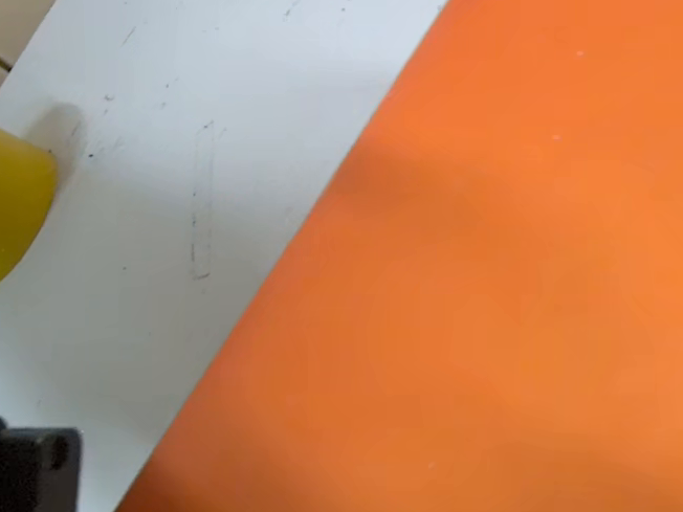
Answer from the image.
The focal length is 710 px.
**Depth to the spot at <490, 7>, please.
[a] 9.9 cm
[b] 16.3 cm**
b

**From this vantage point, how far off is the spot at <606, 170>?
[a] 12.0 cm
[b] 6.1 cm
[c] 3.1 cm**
a

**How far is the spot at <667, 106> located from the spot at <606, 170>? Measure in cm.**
1.6 cm

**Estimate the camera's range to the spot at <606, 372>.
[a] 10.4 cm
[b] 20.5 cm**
a

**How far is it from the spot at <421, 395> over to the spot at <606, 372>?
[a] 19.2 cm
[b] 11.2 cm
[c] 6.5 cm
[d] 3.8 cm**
d

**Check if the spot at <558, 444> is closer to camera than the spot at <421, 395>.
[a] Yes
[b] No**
a

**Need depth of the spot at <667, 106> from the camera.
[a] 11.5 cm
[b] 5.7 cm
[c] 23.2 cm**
a

